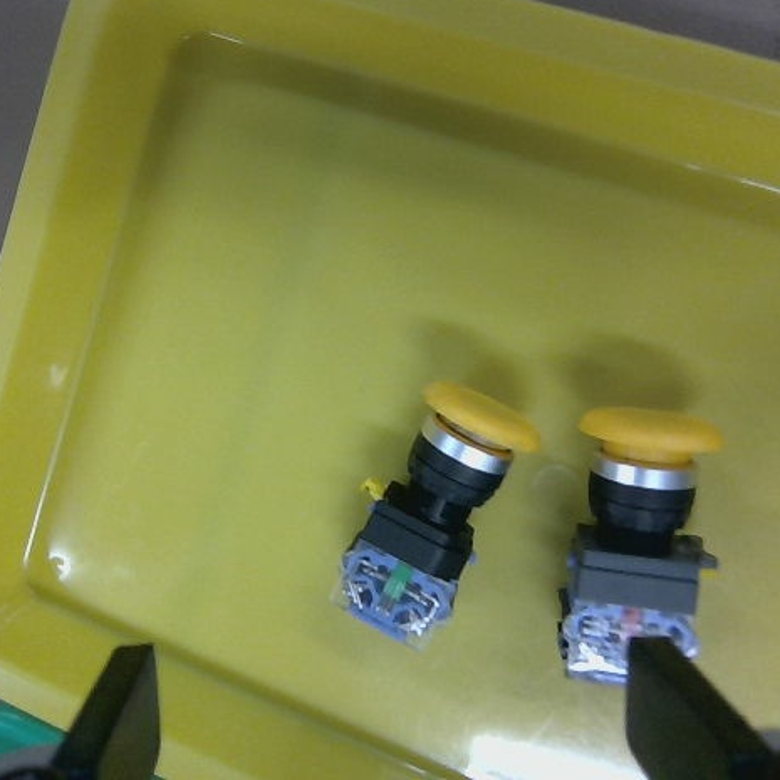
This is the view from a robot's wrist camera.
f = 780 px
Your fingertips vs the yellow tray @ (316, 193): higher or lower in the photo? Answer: Lower.
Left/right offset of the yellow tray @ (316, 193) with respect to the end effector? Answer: 0.017 m to the left.
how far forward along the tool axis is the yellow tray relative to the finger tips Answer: About 0.118 m.
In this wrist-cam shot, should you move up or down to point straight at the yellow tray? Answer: Up.
